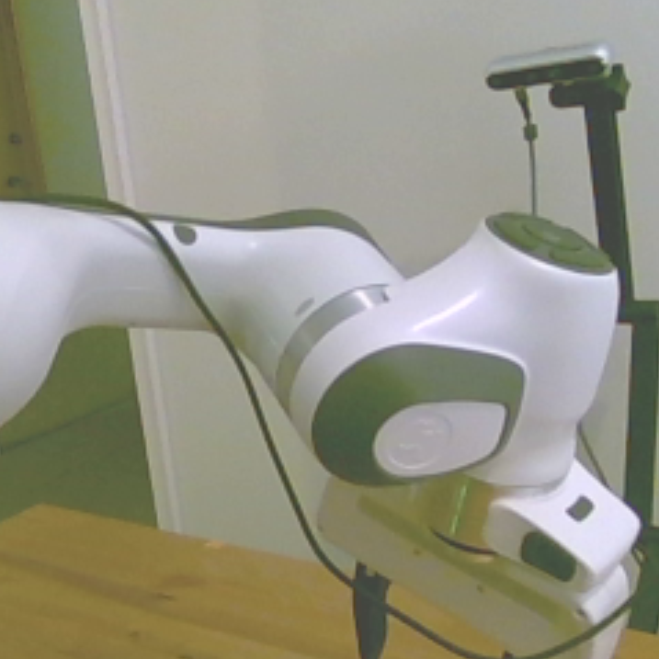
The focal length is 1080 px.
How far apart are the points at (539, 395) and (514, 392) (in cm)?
3.1
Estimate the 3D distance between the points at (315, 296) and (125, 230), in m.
0.102
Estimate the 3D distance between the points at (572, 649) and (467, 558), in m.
0.076
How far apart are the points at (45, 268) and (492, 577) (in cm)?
34.6
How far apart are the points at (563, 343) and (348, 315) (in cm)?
10.7
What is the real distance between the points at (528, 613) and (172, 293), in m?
0.277
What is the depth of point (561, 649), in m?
0.619
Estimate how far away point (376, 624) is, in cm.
72.6
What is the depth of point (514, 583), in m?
0.628
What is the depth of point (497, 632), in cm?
64.6
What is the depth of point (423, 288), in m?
0.531
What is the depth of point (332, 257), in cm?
57.3
